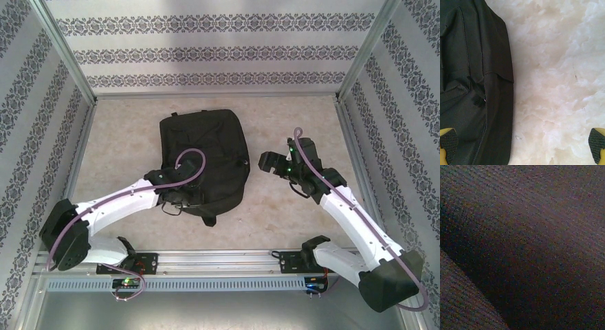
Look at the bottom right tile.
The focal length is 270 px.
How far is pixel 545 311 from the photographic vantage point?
0.10 meters

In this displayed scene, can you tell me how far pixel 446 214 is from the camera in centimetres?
10.3

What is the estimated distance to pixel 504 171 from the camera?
109mm

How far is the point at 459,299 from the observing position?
3.78 inches

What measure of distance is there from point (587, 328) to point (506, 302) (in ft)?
0.10

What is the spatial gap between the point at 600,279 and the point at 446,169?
0.234 feet

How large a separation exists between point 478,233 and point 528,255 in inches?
0.81

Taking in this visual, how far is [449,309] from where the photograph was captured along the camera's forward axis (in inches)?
3.65

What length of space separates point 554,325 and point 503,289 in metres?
0.02

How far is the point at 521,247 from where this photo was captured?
10.1cm

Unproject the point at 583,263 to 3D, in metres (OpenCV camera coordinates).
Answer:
(0.023, 0.006, 0.098)

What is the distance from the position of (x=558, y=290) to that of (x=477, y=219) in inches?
1.58

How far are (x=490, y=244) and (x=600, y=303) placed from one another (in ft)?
0.15

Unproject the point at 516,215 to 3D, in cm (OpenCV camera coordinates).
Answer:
(-0.2, -1.2, 10.3)

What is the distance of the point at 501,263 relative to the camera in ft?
0.33

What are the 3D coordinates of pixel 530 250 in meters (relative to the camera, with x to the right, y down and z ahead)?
(0.003, 0.001, 0.101)

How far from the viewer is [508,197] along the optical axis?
4.12 inches

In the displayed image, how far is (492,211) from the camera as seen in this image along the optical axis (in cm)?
10.2
